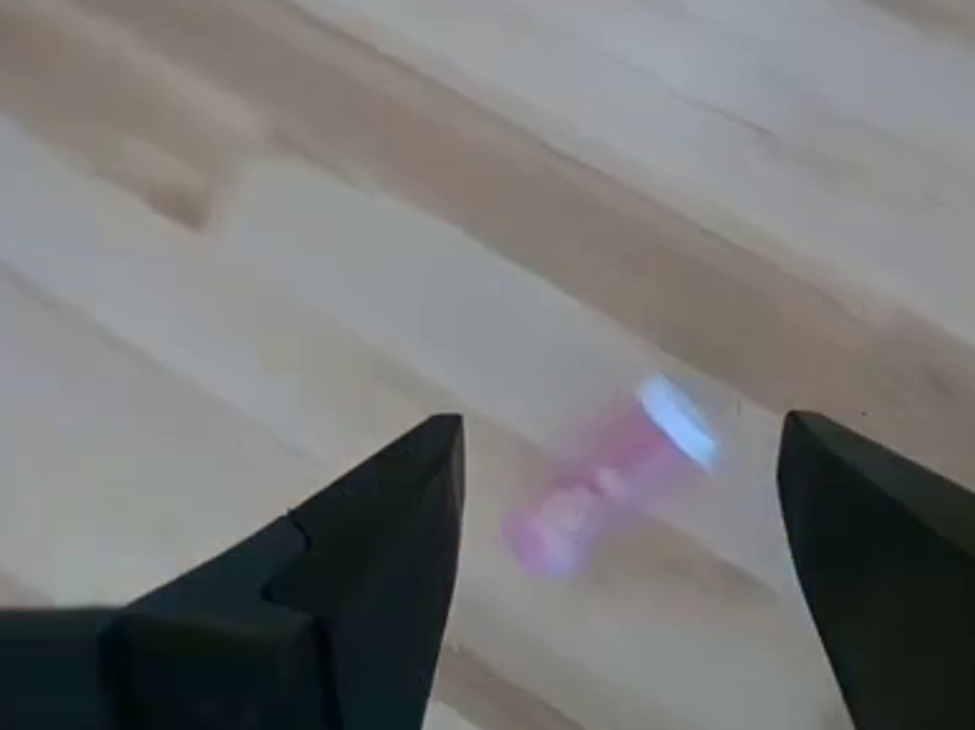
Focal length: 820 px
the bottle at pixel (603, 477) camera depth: 248 mm
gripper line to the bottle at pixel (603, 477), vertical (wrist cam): Down by 79 mm
